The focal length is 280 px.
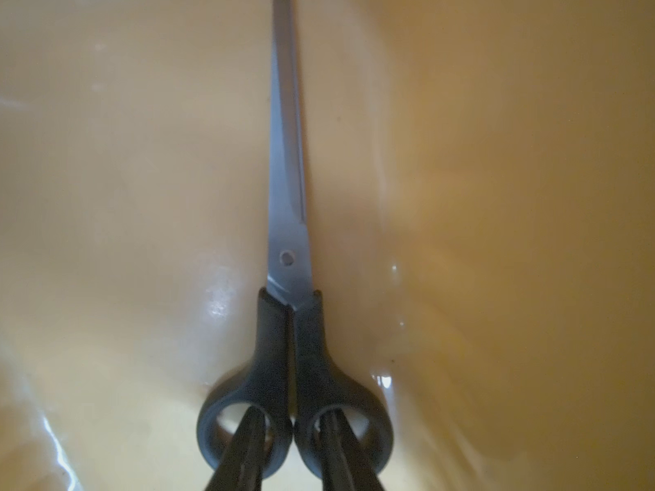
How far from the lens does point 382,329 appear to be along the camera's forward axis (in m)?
0.101

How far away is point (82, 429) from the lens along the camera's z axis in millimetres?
96

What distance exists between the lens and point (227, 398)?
0.288 ft

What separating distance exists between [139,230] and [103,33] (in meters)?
0.048

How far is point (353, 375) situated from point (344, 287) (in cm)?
3.4

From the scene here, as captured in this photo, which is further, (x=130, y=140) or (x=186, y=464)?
(x=186, y=464)

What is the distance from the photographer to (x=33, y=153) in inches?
2.79

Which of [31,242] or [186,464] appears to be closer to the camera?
[31,242]

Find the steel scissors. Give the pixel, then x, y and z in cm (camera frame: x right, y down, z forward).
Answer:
(287,192), at (-1.2, -1.4, 8.0)

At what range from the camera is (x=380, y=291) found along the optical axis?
0.314 ft

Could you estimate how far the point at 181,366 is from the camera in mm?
92

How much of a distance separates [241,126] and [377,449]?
10.8cm

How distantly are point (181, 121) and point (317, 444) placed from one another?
10.3 cm

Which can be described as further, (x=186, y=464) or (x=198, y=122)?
(x=186, y=464)

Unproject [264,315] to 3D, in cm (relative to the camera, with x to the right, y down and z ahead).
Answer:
(-2.1, 2.1, 8.8)

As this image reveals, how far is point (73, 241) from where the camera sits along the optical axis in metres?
0.077

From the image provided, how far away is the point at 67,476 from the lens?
101 millimetres

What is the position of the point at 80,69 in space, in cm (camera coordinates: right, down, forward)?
(-6.6, -4.4, 6.7)
